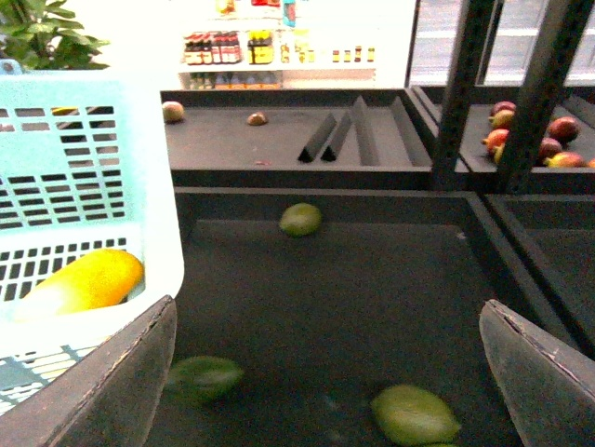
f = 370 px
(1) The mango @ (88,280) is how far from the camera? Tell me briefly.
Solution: The camera is 337 mm from the mango @ (88,280).
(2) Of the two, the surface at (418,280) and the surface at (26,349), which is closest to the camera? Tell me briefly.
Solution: the surface at (26,349)
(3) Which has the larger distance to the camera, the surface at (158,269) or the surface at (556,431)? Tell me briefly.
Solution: The surface at (158,269).
